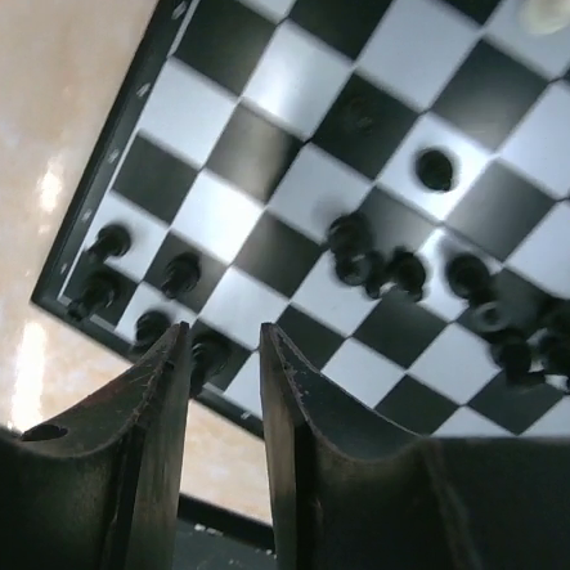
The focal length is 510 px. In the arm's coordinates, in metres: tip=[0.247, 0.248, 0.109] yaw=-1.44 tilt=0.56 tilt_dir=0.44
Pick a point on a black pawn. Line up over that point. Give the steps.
Black pawn: pixel (182, 274)
Where the gripper would land: (261, 253)
Error right in the image ≈ -0.034 m
Error up in the image ≈ -0.011 m
Image right, in the arm's axes = (cos(yaw), sin(yaw)) = (cos(-1.44), sin(-1.44)) = (0.130, -0.991)
Image up, in the arm's axes = (-sin(yaw), cos(yaw)) = (0.991, 0.130)
Move = error right · image right + error up · image up = -0.034 · (0.130, -0.991) + (-0.011) · (0.991, 0.130) = (-0.015, 0.032) m
New position = tip + move = (0.247, 0.248) + (-0.015, 0.032) = (0.232, 0.280) m
Length of the move = √((-0.015)² + 0.032²) = 0.035 m
Already lined up (within 0.02 m)? 0.035 ≥ 0.02, so no
